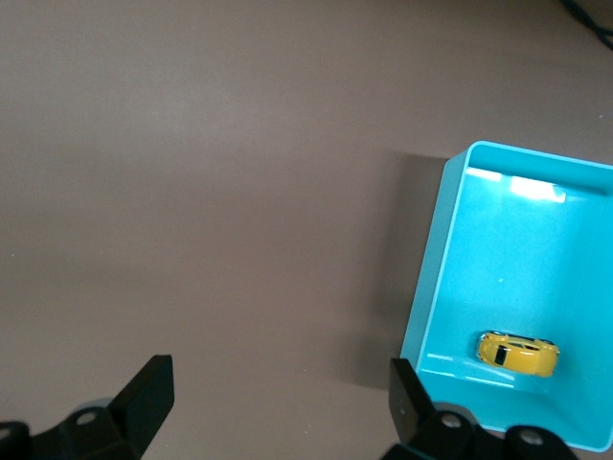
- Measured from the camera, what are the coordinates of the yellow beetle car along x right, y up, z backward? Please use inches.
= (10.7, -6.3, -18.8)
